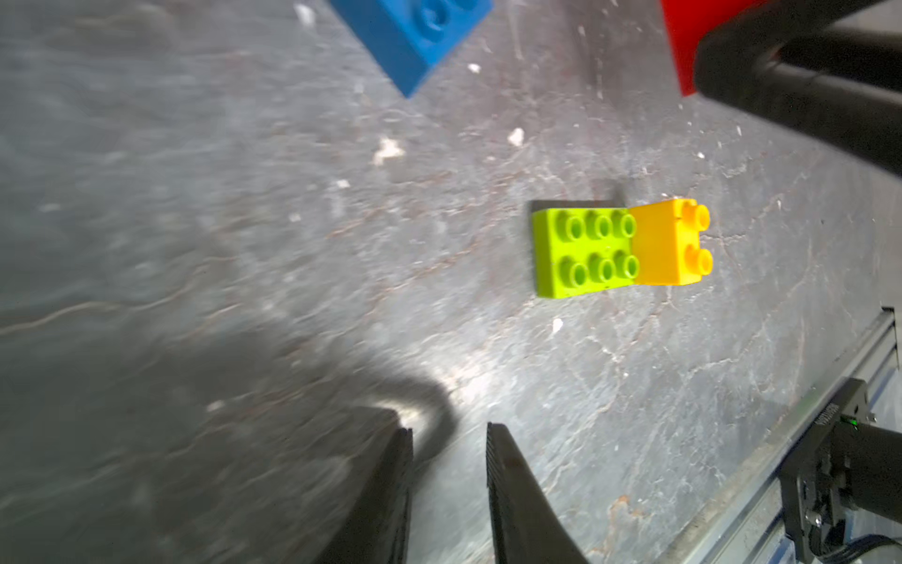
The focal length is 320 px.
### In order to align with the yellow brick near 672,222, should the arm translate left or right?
right

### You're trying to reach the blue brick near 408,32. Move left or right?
left

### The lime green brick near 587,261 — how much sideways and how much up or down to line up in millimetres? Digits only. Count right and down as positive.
54, -36

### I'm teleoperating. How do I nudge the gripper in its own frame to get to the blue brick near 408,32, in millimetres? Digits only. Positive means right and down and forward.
-10, -102, 36

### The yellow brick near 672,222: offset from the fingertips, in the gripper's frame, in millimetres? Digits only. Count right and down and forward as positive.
87, -48, 55

